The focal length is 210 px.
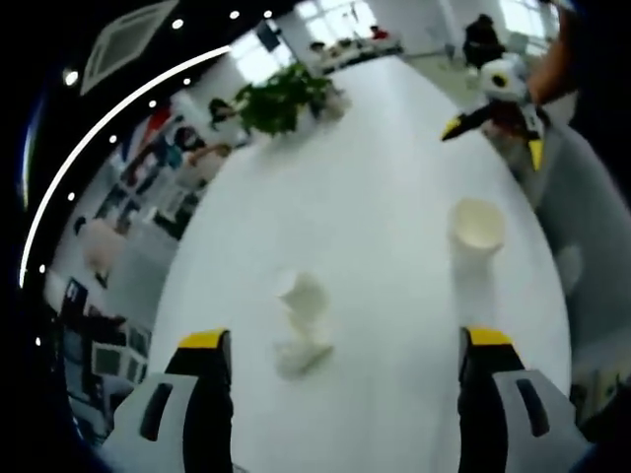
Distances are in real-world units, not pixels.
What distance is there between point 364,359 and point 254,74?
20.020 ft

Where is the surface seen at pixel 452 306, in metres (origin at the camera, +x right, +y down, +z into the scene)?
(0.162, 0.091, 0.255)

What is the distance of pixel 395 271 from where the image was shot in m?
0.322

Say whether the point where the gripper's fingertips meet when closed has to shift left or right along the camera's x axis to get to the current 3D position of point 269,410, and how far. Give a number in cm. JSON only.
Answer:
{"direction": "left", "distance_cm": 11.6}

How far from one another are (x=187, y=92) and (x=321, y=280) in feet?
22.382

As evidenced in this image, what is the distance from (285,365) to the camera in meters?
0.253

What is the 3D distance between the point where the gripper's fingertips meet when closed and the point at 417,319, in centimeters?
19.4

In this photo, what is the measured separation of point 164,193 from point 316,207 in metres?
2.702

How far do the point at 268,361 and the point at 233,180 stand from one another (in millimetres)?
787

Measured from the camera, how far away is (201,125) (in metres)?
4.201

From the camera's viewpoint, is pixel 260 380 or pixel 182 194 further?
pixel 182 194

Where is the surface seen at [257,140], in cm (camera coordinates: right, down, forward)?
(-44.0, -56.7, 101.4)

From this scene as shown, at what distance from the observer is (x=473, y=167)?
35.5 centimetres

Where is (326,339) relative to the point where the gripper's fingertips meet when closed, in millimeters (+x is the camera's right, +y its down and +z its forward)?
(-13, 103, 183)

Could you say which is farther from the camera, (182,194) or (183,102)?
(183,102)

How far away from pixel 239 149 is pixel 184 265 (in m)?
0.801

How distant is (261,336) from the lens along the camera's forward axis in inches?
14.03

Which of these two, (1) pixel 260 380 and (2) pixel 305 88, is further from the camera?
(2) pixel 305 88

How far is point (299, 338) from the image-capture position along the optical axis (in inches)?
10.23

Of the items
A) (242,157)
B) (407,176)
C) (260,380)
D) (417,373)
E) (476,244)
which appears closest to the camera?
(476,244)

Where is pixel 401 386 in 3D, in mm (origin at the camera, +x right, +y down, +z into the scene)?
(88, 195, 225)

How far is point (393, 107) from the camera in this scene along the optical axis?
2.016 ft

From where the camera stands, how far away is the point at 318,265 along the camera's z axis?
391mm

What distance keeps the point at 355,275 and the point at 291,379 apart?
0.212 meters

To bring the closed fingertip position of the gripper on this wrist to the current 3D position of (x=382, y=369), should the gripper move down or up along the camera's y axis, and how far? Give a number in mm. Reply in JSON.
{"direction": "down", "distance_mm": 126}

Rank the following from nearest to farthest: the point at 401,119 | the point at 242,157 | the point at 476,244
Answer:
the point at 476,244
the point at 401,119
the point at 242,157

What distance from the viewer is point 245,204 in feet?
2.118
